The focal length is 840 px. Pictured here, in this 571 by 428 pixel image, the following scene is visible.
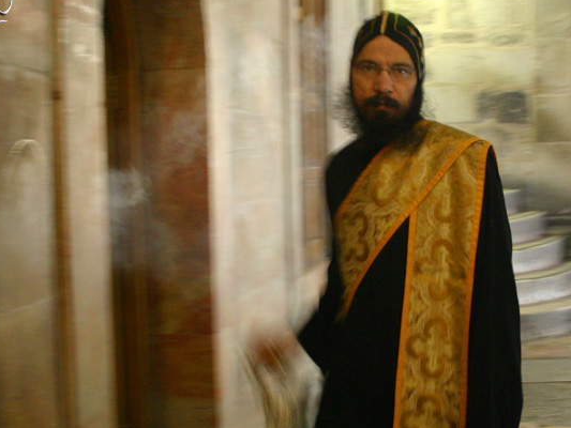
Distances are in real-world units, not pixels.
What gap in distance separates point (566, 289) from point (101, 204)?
23.9 ft

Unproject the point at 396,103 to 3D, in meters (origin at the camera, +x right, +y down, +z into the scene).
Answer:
(0.29, -0.29, 2.21)

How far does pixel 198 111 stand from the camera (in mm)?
3075

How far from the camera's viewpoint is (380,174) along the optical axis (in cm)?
225

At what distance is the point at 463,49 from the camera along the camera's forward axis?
10.3 meters

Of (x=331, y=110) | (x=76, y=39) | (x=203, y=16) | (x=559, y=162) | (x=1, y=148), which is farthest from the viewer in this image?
(x=559, y=162)

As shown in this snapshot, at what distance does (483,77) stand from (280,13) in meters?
6.62

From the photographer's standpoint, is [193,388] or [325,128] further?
[325,128]

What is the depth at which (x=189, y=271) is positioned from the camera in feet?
10.2

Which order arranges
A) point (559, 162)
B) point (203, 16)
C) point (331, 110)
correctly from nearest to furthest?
point (203, 16) → point (331, 110) → point (559, 162)

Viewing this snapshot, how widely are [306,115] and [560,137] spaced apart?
5279 millimetres

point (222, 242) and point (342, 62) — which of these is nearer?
point (222, 242)

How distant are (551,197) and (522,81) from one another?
1.46 m

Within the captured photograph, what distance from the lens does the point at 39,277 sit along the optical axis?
71.8 inches

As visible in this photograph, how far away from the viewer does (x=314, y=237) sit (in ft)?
17.8

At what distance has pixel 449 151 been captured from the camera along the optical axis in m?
2.18

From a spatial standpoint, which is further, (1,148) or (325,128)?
(325,128)

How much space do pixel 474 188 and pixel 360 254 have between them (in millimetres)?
339

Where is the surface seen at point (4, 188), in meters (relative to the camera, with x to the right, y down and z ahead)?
(-0.55, -0.05, 1.67)

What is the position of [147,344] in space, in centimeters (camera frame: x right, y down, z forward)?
(-52, 49, 319)

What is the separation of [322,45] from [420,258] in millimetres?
4009

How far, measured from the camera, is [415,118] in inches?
89.6

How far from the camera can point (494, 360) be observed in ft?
6.57
